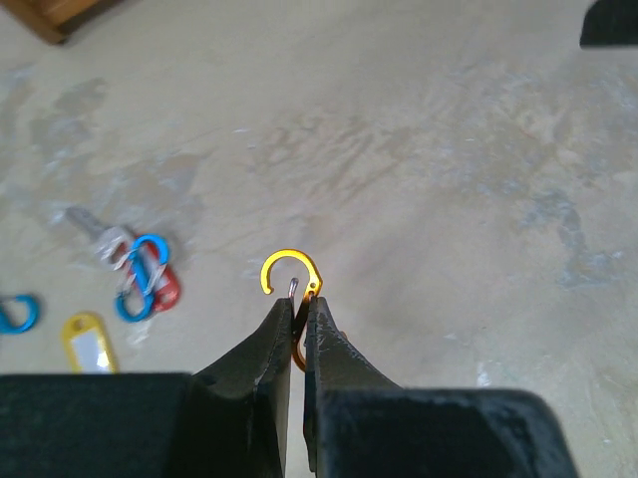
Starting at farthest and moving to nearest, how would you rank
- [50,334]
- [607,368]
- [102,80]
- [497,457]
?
[102,80] > [50,334] > [607,368] > [497,457]

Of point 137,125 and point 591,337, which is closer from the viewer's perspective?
point 591,337

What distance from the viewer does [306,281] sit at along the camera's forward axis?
21.7 centimetres

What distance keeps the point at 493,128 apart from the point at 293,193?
0.398ft

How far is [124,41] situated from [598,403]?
13.76 inches

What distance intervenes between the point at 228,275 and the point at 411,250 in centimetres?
10.4

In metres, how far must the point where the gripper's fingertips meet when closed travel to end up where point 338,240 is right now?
0.077

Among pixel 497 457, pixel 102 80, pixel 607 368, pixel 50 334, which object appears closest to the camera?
pixel 497 457

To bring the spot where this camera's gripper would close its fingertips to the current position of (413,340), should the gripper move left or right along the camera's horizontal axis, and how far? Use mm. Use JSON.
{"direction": "right", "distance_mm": 56}

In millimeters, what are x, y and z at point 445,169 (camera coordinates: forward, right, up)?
(221, 69, 41)

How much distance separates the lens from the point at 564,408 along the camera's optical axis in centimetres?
19.6

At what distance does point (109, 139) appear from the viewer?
9.47 inches

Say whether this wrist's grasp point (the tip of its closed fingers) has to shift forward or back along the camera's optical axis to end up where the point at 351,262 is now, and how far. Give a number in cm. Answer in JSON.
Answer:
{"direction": "forward", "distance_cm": 6.8}

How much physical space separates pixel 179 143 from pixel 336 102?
9.9 cm

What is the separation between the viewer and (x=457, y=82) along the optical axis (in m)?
0.228

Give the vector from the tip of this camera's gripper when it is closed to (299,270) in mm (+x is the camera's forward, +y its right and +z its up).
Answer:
(70, -6, 9)

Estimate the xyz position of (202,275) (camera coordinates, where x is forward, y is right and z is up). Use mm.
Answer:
(222, -69, -19)

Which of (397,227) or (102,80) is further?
(102,80)

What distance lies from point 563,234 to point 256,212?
0.171m

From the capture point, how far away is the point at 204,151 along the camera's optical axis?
0.234m

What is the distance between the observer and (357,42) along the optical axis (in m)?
0.238

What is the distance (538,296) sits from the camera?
206mm

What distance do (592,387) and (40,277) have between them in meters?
0.314

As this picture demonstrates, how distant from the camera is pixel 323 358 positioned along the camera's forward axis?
0.086 metres

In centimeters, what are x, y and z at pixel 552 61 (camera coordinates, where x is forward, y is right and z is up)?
(22.6, 13.5, 10.7)

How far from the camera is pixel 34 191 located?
239mm

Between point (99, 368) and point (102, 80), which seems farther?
point (102, 80)
